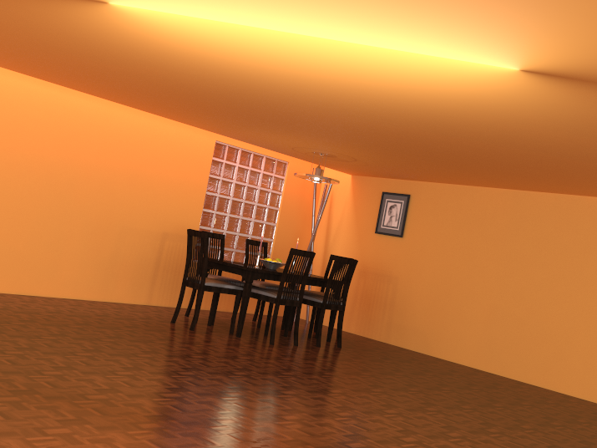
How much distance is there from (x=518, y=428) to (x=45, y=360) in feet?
9.08

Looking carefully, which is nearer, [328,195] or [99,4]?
[99,4]

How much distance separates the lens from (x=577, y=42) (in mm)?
2607

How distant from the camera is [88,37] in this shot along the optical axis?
3897 mm

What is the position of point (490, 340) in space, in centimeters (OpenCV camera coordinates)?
(178, 108, 693)

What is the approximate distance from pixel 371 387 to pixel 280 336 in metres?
1.84

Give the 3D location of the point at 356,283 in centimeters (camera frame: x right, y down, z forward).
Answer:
(63, 65, 809)

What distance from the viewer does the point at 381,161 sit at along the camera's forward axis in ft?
22.1

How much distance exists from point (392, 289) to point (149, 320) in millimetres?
2777

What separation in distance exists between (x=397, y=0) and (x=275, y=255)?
19.2ft

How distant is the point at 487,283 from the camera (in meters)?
7.03

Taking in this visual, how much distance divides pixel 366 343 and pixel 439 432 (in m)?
3.45

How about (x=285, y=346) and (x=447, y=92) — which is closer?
(x=447, y=92)

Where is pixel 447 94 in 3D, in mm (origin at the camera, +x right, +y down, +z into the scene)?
(748, -646, 3725)

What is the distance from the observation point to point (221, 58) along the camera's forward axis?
3838 mm

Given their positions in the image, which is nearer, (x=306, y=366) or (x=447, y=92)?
(x=447, y=92)

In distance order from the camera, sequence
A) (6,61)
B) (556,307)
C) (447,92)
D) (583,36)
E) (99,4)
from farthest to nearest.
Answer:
(556,307) → (6,61) → (447,92) → (99,4) → (583,36)

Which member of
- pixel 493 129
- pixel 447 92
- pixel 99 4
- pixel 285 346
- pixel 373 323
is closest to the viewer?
pixel 99 4

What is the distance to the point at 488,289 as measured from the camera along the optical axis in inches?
276

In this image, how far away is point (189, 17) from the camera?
3181 mm

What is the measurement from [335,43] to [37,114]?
370cm

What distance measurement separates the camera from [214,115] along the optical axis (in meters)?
5.83

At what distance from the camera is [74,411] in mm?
3017
